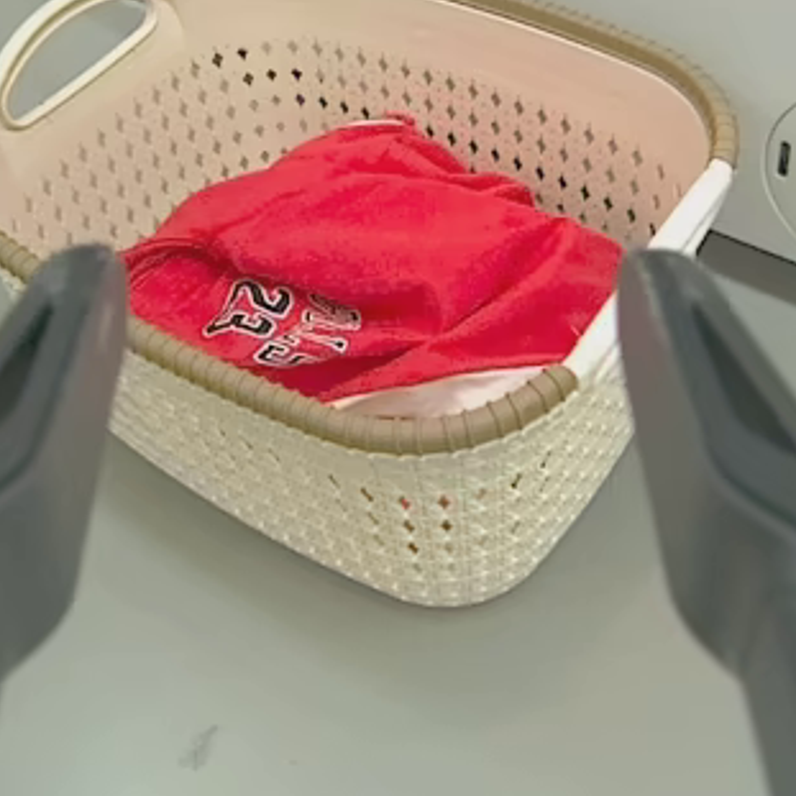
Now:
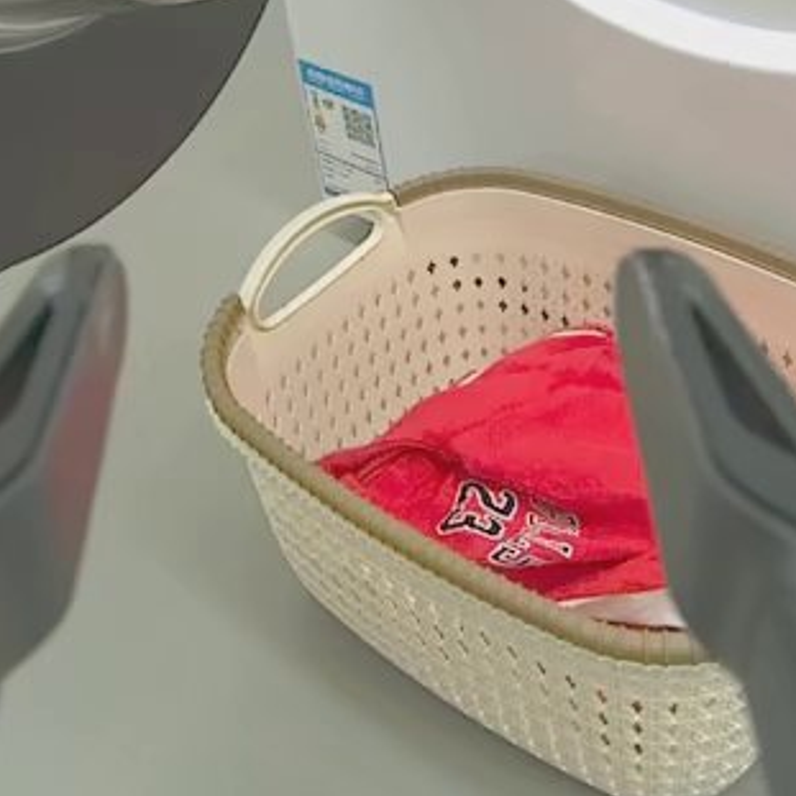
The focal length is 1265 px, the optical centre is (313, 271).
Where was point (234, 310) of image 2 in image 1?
out of view
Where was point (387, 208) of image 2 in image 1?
out of view
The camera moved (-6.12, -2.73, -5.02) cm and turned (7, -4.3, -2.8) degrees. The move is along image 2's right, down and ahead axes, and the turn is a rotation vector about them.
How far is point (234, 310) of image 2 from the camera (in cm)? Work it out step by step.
Match in image 1: out of view, so can't triangulate
Depth by eye ~ 56.8 cm
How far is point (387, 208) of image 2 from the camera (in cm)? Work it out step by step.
Match in image 1: out of view, so can't triangulate
Depth by eye ~ 63.5 cm
